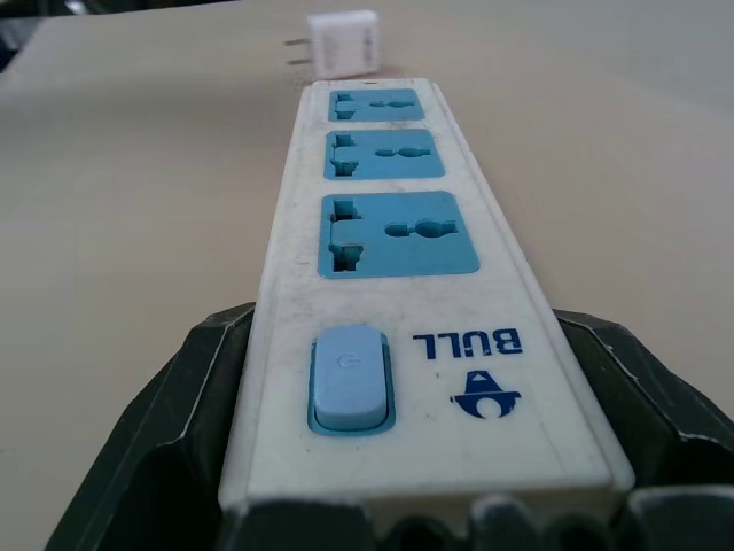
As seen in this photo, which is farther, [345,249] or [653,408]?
[345,249]

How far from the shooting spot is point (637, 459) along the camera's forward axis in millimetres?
63

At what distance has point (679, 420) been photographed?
0.194ft

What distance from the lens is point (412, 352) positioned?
2.93 inches

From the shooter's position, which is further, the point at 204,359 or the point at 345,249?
the point at 345,249

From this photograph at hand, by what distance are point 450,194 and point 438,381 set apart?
58 mm

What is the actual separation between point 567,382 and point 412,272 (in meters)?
0.034

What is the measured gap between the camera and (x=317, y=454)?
0.206ft

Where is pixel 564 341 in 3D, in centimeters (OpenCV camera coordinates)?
(3.4, 1.1, 7.5)

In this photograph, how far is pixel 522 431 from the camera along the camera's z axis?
0.210ft

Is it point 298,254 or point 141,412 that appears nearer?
point 141,412

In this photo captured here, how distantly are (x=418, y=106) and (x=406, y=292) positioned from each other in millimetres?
101

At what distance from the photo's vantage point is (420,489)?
5.9 centimetres

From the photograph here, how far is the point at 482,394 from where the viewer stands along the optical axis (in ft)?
0.225

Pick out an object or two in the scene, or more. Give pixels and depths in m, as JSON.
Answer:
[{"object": "charger", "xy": [342, 43], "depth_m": 0.294}]

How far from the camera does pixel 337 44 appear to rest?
0.961ft

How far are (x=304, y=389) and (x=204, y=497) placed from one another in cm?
2.0

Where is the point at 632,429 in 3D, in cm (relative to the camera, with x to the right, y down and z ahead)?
(3.9, 2.2, 6.4)
